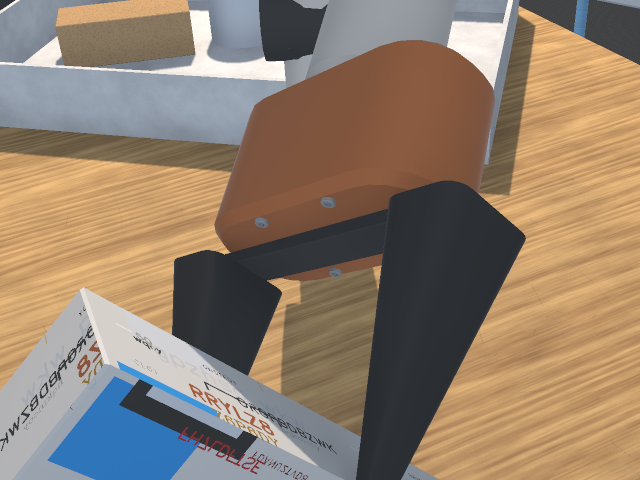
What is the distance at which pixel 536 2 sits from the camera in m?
3.01

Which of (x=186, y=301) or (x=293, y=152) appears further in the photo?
(x=186, y=301)

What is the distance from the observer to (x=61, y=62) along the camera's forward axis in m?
1.12

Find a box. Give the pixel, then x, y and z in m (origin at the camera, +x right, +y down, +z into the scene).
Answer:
(124,32), at (-0.237, -0.252, 1.090)

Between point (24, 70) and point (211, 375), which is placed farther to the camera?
point (24, 70)

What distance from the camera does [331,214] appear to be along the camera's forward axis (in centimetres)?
30.7

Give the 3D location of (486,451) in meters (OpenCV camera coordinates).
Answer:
(0.106, 0.135, 0.572)

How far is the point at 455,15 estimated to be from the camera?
118.4 cm

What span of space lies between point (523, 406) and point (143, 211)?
0.40m

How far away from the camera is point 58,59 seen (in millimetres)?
1133

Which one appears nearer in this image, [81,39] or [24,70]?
[24,70]

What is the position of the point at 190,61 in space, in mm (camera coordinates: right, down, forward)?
(-160, -220, 1105)

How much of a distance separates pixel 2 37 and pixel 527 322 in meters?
0.74

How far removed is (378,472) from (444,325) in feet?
0.15

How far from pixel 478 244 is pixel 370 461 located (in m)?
0.07

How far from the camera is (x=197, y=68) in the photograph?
3.565ft

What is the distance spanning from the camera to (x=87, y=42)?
108.8 centimetres

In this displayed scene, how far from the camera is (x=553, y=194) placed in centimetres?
81.7
